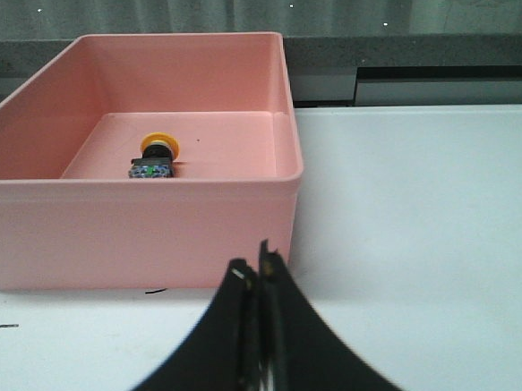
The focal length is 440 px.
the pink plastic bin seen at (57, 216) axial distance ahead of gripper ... 152 millimeters
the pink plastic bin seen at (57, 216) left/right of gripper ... left
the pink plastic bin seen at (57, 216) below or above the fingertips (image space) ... above
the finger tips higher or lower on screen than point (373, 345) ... higher
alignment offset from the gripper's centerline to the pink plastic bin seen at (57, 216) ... 124 millimeters left / 55 millimeters down
